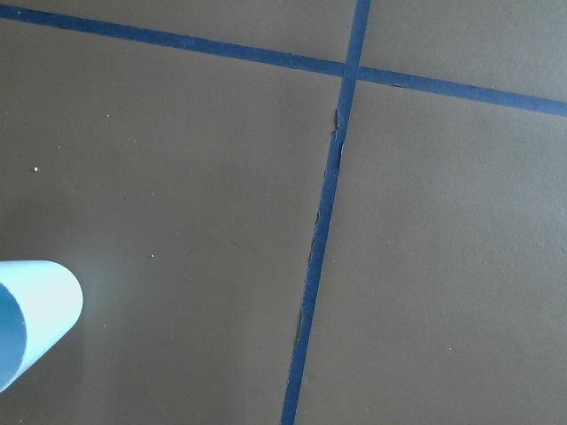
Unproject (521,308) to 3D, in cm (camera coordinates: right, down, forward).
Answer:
(17.5, 7.2, 30.2)

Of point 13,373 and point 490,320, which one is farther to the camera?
point 490,320

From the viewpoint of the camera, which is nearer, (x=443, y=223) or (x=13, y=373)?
(x=13, y=373)

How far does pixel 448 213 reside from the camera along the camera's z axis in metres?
0.300

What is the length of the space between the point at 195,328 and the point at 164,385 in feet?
0.159

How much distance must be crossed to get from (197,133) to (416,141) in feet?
0.525

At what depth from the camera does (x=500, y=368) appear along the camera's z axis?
304 millimetres

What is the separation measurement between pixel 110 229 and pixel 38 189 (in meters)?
0.060

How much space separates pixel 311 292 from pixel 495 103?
193 millimetres

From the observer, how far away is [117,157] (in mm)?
299

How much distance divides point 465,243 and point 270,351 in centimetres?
16.4

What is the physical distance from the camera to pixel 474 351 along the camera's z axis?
0.995ft

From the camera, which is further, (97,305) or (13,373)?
(97,305)

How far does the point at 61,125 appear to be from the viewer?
0.979 feet

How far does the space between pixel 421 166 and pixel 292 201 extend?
0.097 metres

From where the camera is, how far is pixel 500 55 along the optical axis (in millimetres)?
296

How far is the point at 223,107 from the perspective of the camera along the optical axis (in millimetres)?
298

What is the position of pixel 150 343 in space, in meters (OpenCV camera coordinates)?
(-0.100, 0.098, 0.303)

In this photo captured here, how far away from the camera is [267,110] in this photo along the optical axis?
0.977 feet

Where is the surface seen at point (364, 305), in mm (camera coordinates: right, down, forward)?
(59, 69, 302)

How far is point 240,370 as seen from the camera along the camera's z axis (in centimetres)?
30.4
